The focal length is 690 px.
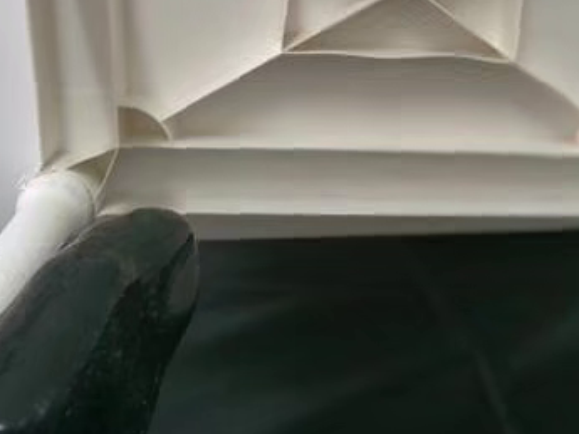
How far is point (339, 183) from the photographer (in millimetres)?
464

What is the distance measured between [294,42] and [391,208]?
0.428 feet

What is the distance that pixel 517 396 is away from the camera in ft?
1.098

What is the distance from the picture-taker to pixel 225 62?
1.433 feet

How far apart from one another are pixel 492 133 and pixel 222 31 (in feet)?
0.639

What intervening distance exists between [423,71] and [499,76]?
0.053 metres

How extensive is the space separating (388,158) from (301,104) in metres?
0.069

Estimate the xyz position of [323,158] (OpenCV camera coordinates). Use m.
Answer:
(0.023, -0.040, 0.456)

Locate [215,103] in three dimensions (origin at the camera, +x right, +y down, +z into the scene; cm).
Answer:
(-4.7, -7.4, 44.4)

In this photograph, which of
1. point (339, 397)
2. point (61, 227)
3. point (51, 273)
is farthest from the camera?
point (61, 227)

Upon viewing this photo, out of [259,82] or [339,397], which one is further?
[259,82]

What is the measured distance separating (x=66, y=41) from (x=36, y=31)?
2.1cm

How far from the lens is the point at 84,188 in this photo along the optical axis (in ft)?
1.471

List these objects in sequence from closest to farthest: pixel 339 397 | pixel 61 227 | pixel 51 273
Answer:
1. pixel 51 273
2. pixel 339 397
3. pixel 61 227

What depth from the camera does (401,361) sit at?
0.358 m

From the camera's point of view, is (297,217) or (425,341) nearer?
(425,341)

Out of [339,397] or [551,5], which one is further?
[551,5]

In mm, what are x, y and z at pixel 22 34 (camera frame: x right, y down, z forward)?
(-163, -113, 428)

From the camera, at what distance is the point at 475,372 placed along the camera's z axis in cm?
35.1

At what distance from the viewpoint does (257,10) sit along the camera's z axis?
42.4cm

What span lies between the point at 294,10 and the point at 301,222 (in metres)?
0.139

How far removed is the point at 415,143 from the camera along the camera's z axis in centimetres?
45.8

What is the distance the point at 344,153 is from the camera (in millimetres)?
455
